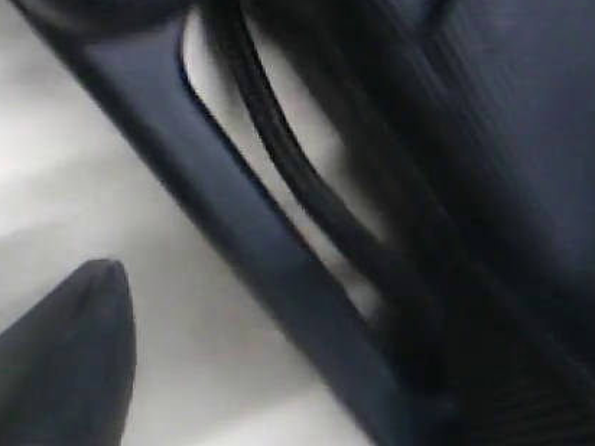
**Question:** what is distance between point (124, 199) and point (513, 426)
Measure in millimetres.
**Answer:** 89 millimetres.

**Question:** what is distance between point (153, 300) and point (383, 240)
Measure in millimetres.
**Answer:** 58 millimetres.

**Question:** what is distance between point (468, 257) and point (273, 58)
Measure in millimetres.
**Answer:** 67 millimetres.

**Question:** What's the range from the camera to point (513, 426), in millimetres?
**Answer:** 96 millimetres.

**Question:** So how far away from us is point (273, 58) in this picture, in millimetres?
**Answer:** 155 millimetres.

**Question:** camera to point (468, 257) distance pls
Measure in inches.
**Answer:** 4.4 inches.

